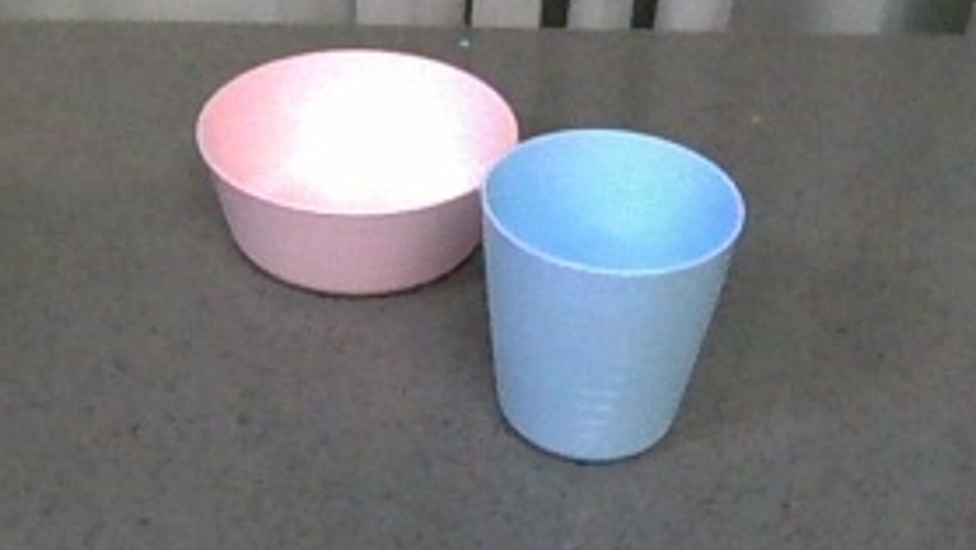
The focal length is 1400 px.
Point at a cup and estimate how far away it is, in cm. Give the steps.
Position in the image: (617, 229)
Edges: (613, 131), (613, 457)
Size in the image = 457 − 131 = 326 px
Real size ≈ 10.3 cm
Distance from the camera = focal length × real size ÷ size in the image = 1400 × 10.3 ÷ 326 = 44.2 cm
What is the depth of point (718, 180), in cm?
41.8
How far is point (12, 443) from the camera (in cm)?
45.1
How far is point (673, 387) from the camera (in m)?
0.428
